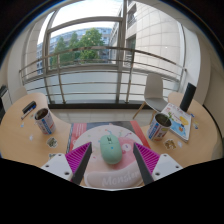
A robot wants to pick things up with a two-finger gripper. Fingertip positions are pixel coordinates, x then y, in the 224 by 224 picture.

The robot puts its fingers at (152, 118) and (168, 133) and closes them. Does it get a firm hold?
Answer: Yes

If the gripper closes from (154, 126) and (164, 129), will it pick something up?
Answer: No

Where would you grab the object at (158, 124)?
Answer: [[150, 119], [169, 131]]

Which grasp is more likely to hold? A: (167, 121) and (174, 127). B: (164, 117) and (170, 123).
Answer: B

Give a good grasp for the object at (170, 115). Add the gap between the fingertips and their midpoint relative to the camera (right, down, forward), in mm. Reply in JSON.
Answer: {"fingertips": [[162, 115], [172, 125]], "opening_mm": 57, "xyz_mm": [206, 32, 280]}

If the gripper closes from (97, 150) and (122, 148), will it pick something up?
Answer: Yes

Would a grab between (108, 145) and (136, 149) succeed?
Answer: No

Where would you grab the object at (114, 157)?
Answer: [[97, 152], [123, 148]]

